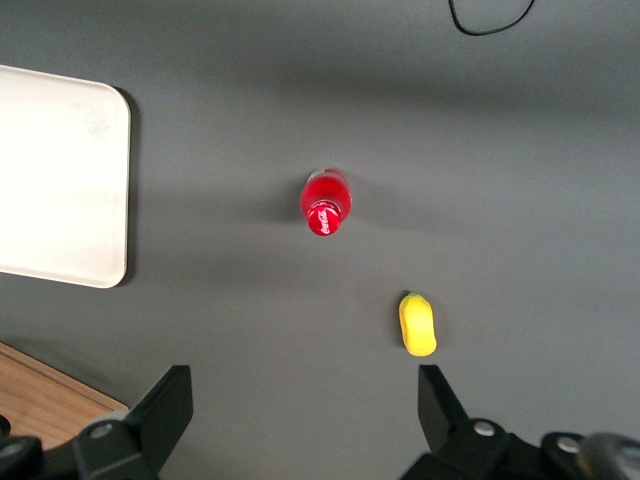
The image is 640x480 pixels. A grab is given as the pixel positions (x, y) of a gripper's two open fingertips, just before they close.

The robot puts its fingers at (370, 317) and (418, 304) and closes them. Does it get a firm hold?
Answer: No

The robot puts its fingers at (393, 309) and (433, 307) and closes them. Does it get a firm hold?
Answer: Yes

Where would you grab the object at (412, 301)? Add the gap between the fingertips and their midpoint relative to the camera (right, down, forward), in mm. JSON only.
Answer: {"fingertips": [[392, 324], [436, 317]], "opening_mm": 59, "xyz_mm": [121, 109, 519]}

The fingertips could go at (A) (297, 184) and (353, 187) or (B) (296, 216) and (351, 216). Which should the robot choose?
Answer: B

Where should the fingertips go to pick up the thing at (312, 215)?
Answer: [[296, 204], [351, 207]]

